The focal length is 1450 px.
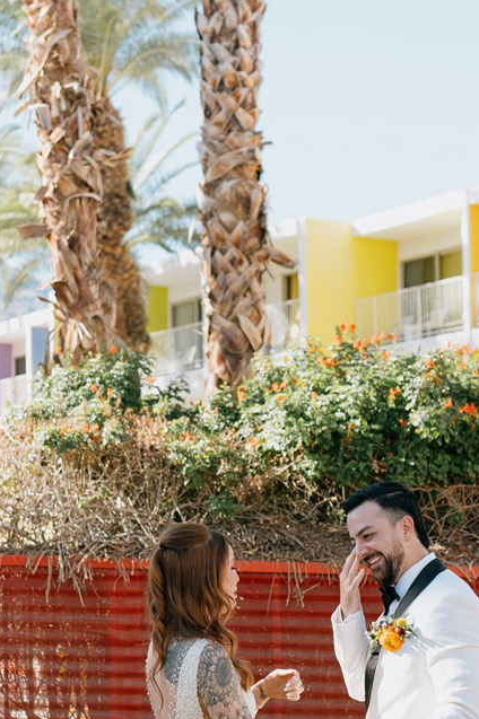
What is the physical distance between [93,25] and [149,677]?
71.3ft

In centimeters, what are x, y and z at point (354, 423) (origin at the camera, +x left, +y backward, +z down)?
(-68, -851, 38)

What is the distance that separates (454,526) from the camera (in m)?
8.60

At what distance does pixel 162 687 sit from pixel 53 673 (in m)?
3.14

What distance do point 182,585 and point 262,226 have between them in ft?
23.9

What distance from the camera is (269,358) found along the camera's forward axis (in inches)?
388

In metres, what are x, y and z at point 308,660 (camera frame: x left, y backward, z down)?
(-0.35, -7.27, 1.53)

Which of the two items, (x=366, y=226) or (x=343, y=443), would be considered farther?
(x=366, y=226)

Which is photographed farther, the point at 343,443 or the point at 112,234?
the point at 112,234

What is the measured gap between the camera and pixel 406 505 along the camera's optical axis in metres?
4.33

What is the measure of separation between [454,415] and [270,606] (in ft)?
6.54

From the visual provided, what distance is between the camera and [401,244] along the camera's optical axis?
105 ft

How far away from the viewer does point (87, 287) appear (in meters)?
10.6

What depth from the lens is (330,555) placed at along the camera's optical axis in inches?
313

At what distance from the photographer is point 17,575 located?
281 inches

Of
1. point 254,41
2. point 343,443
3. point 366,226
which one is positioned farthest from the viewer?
point 366,226

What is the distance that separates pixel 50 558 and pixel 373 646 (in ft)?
10.2

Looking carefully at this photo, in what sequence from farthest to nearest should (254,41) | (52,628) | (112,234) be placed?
(112,234)
(254,41)
(52,628)

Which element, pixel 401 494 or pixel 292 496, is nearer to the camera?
pixel 401 494

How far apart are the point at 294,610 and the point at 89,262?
412cm

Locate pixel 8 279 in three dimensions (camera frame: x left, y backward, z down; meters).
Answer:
(5.98, -38.15, -2.05)

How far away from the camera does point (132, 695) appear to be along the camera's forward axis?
707 cm

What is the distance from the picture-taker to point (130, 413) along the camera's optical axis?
9.14 meters
